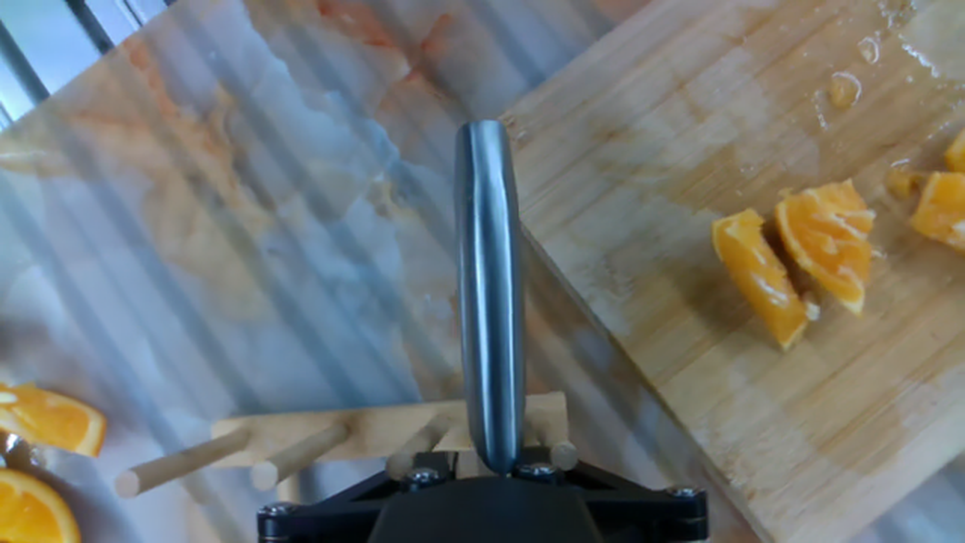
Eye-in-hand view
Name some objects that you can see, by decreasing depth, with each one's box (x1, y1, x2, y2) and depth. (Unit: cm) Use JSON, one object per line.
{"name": "wooden cutting board", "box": [504, 0, 965, 543], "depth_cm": 30.2}
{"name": "wooden peg rack", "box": [115, 392, 577, 501], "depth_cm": 29.6}
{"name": "orange slice", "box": [0, 469, 81, 543], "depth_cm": 28.9}
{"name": "orange slice", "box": [0, 383, 106, 457], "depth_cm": 28.8}
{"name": "orange slice", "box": [712, 210, 808, 350], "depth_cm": 27.5}
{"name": "orange slice", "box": [775, 179, 875, 315], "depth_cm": 27.3}

